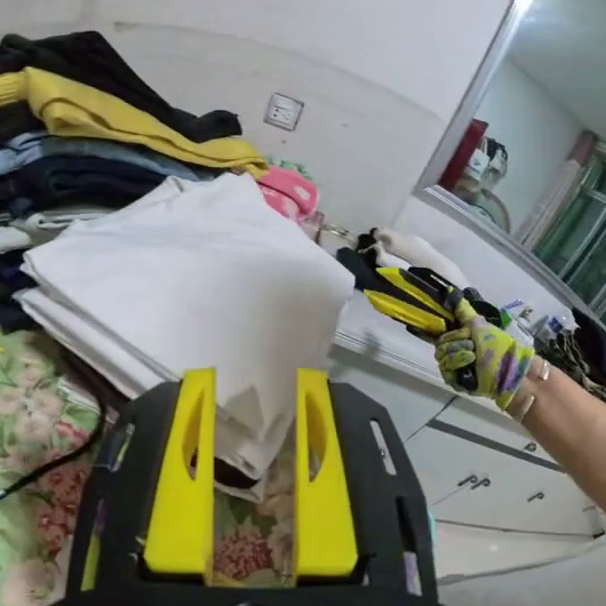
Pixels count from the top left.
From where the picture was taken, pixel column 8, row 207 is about 22.7 cm away.
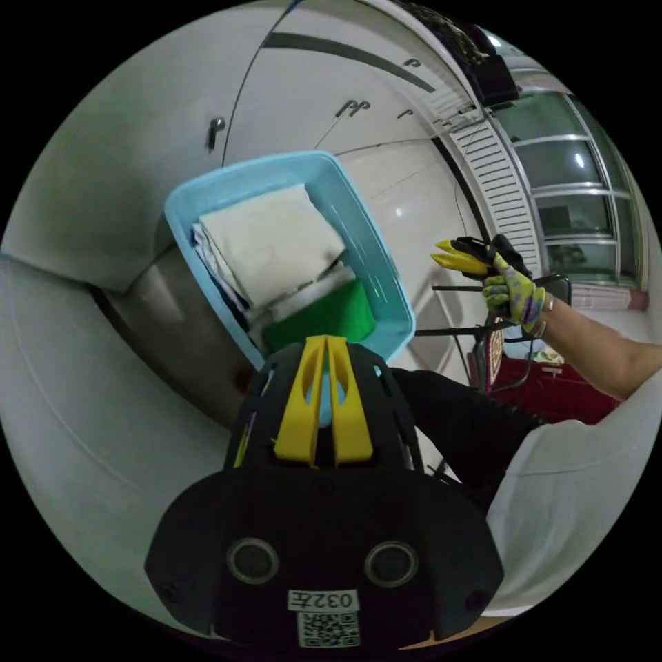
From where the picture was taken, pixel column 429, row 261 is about 109.6 cm away.
